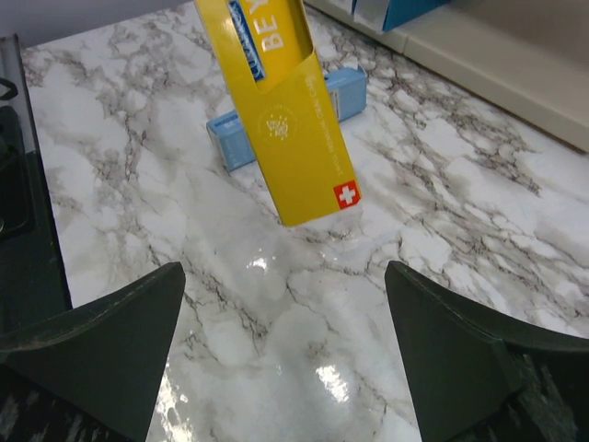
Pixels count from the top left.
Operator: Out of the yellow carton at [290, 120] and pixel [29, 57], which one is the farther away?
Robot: pixel [29, 57]
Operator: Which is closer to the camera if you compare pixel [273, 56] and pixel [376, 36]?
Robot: pixel [273, 56]
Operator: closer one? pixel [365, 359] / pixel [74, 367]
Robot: pixel [74, 367]
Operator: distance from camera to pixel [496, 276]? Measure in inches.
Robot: 10.6
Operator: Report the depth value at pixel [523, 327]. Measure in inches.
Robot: 3.1
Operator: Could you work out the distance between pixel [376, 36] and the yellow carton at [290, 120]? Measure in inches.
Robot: 14.9
